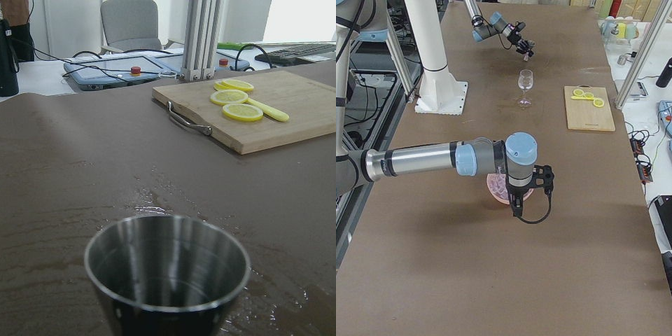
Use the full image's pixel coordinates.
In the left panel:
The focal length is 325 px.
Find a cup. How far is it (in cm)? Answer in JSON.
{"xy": [168, 274], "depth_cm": 20.1}
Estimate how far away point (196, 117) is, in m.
0.488
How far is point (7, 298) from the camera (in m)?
0.235
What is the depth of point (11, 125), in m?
0.481
